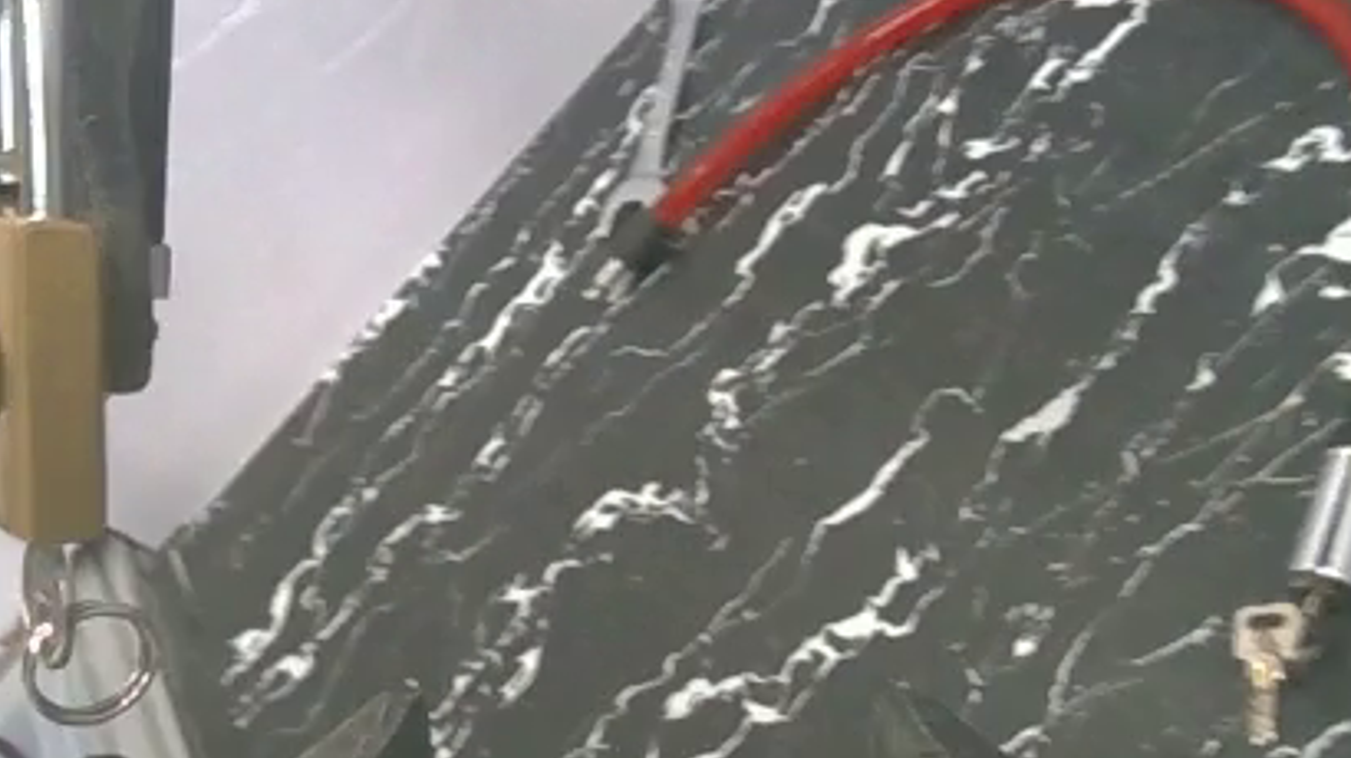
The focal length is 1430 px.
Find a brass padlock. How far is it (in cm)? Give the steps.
Pixel: (34, 407)
Endpoints: (34, 219), (34, 545)
Apparent span = 545 - 219 = 326 px
Actual span: about 3.2 cm
Depth = focal length * actual span / apparent span = 1430 * 3.2 / 326 = 14.0 cm
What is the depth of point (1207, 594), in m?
0.43
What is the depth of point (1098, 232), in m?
0.51
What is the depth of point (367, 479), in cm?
71.5
